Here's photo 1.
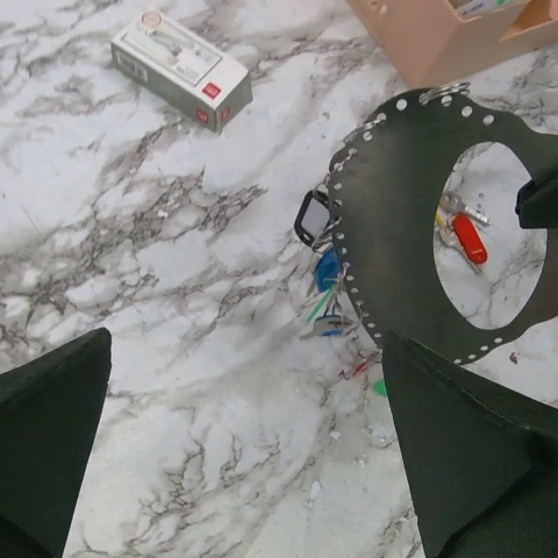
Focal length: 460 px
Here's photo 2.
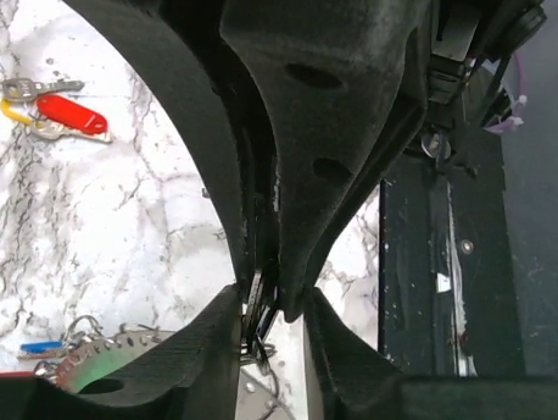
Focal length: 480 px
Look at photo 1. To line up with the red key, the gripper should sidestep right.
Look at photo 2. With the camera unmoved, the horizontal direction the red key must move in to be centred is right.
